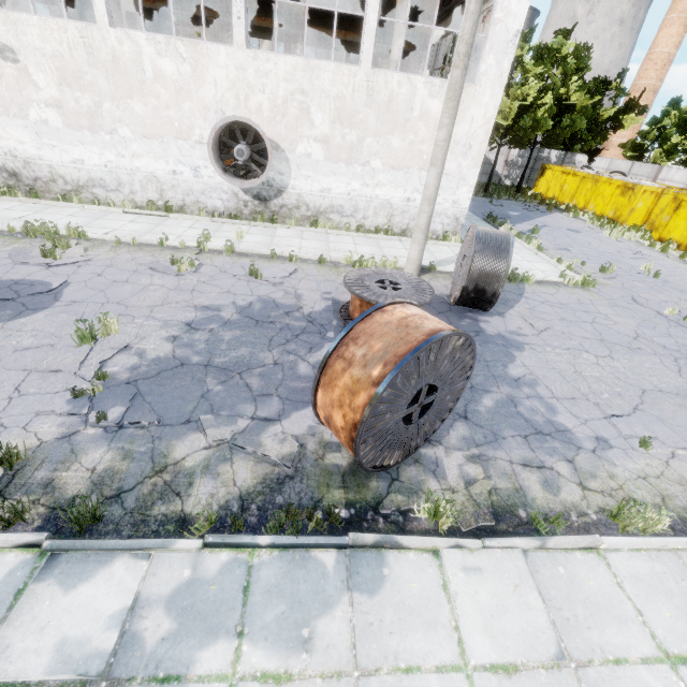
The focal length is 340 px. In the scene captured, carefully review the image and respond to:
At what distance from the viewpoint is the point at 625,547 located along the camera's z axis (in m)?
4.11

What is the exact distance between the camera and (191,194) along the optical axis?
13.3m

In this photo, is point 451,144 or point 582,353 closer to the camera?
point 582,353

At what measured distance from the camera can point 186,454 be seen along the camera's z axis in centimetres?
450

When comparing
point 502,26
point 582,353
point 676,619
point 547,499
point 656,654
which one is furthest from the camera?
point 502,26

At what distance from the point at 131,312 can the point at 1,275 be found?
11.8 feet

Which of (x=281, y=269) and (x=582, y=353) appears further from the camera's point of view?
(x=281, y=269)

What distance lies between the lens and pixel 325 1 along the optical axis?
22.0 metres

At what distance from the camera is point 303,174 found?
43.1ft

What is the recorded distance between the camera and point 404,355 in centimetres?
354

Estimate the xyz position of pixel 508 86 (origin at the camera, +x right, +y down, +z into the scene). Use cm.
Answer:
(1227, -1914, 2558)

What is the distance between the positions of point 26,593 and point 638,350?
1162 centimetres

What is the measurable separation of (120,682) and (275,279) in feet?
26.1

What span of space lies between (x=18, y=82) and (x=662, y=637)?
63.9ft

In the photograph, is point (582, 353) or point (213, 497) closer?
point (213, 497)

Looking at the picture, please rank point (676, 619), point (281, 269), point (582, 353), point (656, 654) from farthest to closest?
point (281, 269), point (582, 353), point (676, 619), point (656, 654)

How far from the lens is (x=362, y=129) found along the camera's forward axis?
12.4 metres

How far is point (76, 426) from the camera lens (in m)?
4.66

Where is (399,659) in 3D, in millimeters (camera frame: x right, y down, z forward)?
(496, 2783, 3023)

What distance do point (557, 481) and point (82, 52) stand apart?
55.7ft

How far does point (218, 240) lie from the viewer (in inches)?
448

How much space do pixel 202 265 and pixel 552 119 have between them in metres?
31.6

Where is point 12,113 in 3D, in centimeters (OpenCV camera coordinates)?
(-1119, -778, 1161)
